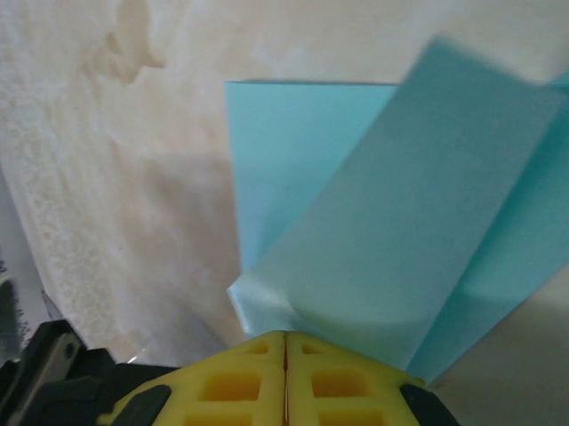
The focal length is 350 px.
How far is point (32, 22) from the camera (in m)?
0.20
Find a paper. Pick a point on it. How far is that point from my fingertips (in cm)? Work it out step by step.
Where the fingertips would meet: pixel (287, 348), depth ≈ 9.3 cm
Paper: pixel (362, 274), depth ≈ 7.3 cm
Forward = object depth - fingertip depth = 7.3 - 9.3 = -2.0 cm
Right of the fingertips ≈ 1.6 cm
Down from the fingertips ≈ -2.3 cm
Straight-line distance = √(forward² + right² + down²) = √((-2.0)² + 1.6² + (-2.3)²) = 3.4 cm
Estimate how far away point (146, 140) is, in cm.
14.0
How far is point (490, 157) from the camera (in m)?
0.06
